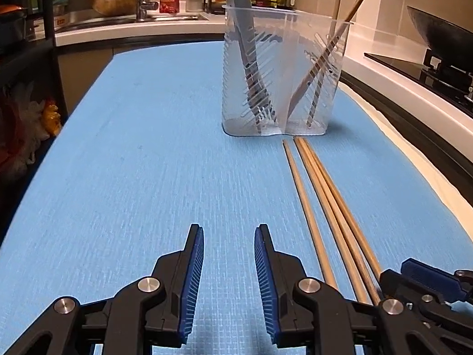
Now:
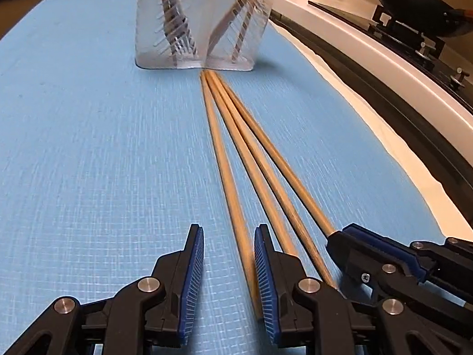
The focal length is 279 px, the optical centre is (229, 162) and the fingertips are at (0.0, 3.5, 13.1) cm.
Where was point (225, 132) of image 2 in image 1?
[314, 198]
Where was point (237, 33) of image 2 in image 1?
[311, 101]
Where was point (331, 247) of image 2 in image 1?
[383, 283]
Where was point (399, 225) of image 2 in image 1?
[449, 260]
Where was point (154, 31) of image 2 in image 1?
[241, 104]
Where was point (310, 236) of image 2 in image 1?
[370, 277]
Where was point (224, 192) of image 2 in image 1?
[314, 247]
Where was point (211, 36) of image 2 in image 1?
[289, 106]
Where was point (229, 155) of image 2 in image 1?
[317, 217]
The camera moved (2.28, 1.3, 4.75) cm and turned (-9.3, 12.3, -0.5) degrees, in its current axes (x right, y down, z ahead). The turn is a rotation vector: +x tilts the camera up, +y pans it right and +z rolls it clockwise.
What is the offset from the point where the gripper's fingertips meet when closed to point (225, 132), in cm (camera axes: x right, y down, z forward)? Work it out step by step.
Match in image 1: (314, 198)
Lens distortion: too large to triangulate
Depth by eye ≈ 21.9 cm
Right of the camera = (x − centre x) × depth ÷ focal length = (225 − 229) × 21.9 ÷ 279 = -0.3 cm
Down from the camera = (y − centre y) × depth ÷ focal length = (132 − 162) × 21.9 ÷ 279 = -2.4 cm
From the fingertips = (right, down, depth) − fingertips = (-0.3, -2.4, 21.9) − (0.0, 3.5, 13.1) = (-0.3, -5.9, 8.8) cm
Between the fingers? no
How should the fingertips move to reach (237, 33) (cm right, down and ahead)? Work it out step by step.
Match in image 1: (311, 101)
Lens distortion: too large to triangulate
Depth by eye ≈ 28.5 cm
Right of the camera ≈ 0.9 cm
Down from the camera ≈ -14.2 cm
From the fingertips = (right, down, depth) − fingertips = (0.9, -14.2, 28.5) − (0.0, 3.5, 13.1) = (0.9, -17.7, 15.4) cm
Between the fingers? no
